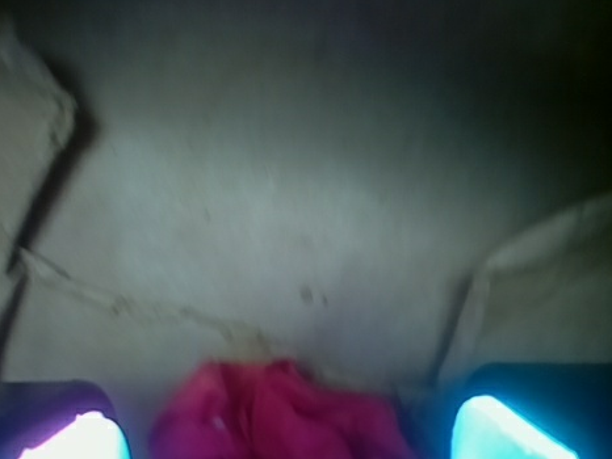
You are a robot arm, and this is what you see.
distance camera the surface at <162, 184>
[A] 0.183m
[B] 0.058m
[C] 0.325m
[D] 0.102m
D

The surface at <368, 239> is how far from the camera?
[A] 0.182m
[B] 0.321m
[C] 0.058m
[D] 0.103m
D

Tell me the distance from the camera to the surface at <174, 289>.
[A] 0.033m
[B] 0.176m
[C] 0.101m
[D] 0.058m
C

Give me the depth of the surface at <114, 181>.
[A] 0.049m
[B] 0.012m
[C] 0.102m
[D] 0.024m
C

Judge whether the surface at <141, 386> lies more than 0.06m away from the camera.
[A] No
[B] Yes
B

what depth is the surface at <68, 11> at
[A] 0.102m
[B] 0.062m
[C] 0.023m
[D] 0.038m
A

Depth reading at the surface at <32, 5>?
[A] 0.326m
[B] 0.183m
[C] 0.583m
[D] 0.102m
D

